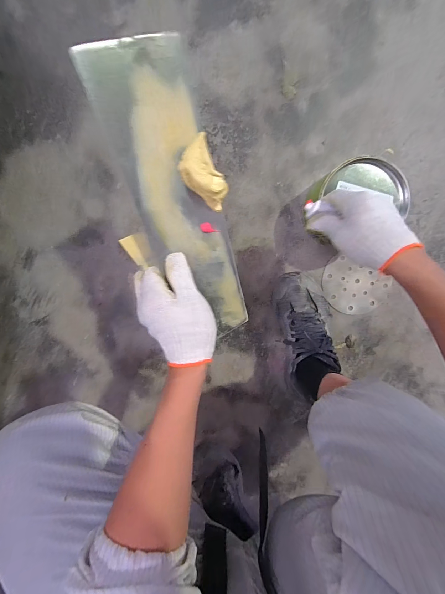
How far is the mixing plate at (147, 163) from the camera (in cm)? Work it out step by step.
Opposite edges: (122, 38), (236, 328)
Physical size ≈ 36.7 cm
Size in pixels = √((236 - 122)² + (328 - 38)²) = 312 px
Focal length ≈ 260 px
Depth = focal length · physical size / size in pixels = 260 · 36.7 / 312 = 30.6 cm
